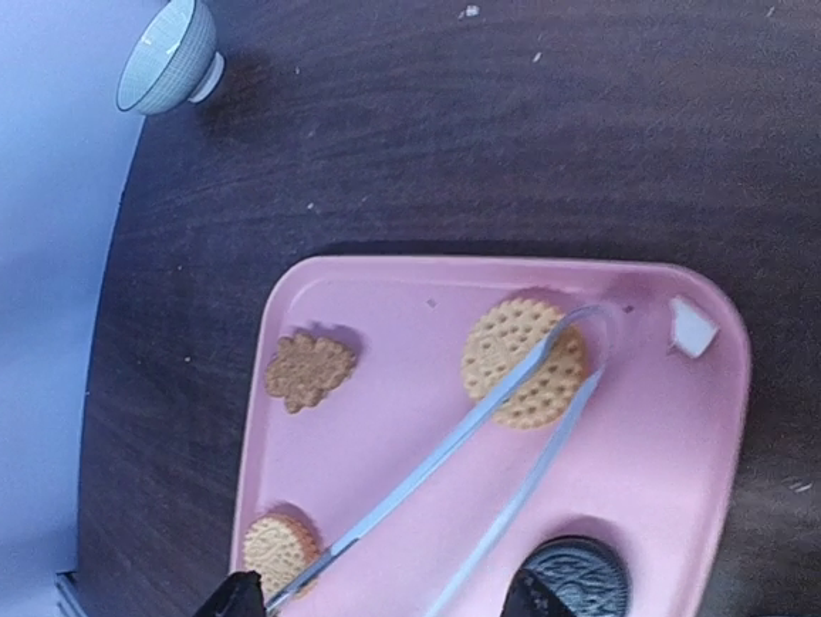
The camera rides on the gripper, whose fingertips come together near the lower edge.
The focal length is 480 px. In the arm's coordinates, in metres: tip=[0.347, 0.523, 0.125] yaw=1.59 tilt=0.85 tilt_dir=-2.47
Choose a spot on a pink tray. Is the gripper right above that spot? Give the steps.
Pink tray: at (639, 479)
Where the gripper would land: (525, 524)
Error right in the picture ≈ 0.044 m
Error up in the picture ≈ 0.015 m
Picture right, in the arm's axes = (cos(yaw), sin(yaw)) = (cos(1.59), sin(1.59)) = (-0.019, 1.000)
Picture up, in the arm's axes = (-sin(yaw), cos(yaw)) = (-1.000, -0.019)
Move = error right · picture right + error up · picture up = 0.044 · (-0.019, 1.000) + 0.015 · (-1.000, -0.019) = (-0.016, 0.044) m
Target = tip + move = (0.347, 0.523) + (-0.016, 0.044) = (0.331, 0.567) m
Length of the move = √((-0.016)² + 0.044²) = 0.047 m
Lined up (within 0.02 m)? 0.047 ≥ 0.02, so no
